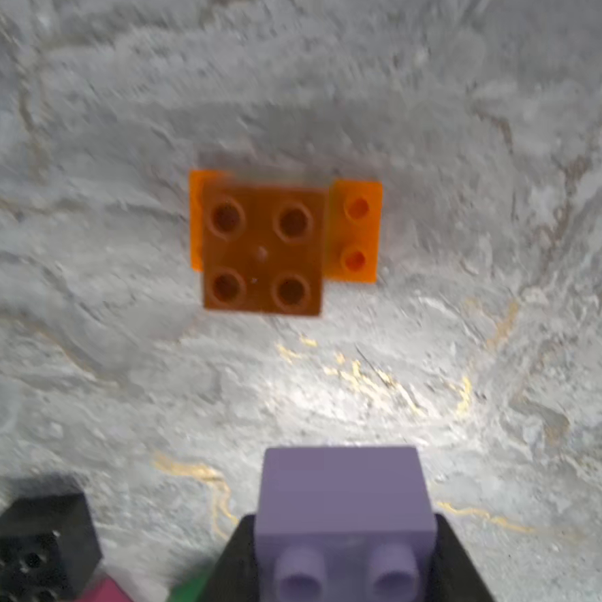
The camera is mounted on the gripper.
The estimated depth of the lilac brick near x=346, y=521 from the camera is 0.08 m.
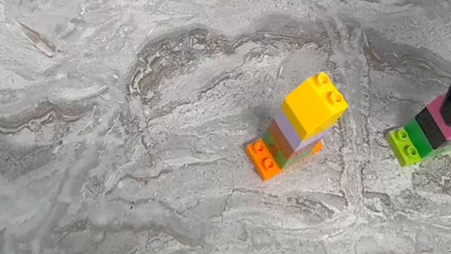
The estimated depth of the yellow top brick near x=314, y=105 from the camera is 0.33 m.
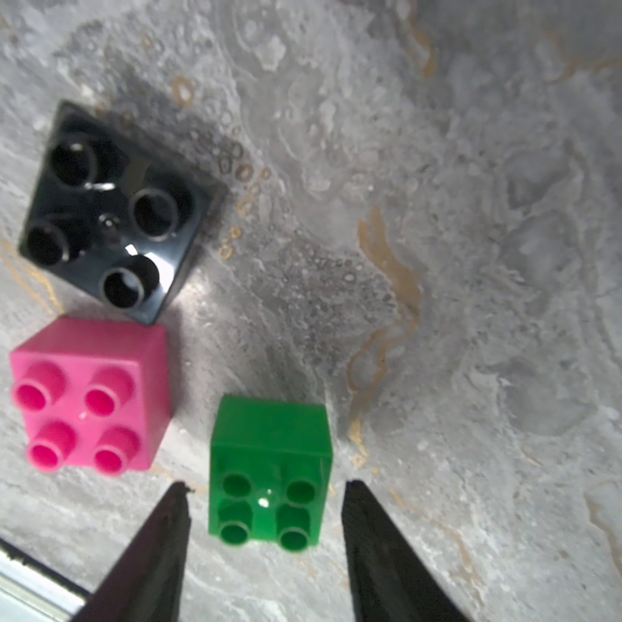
The estimated depth of the pink brick near x=89, y=370 from the camera is 0.08 m.
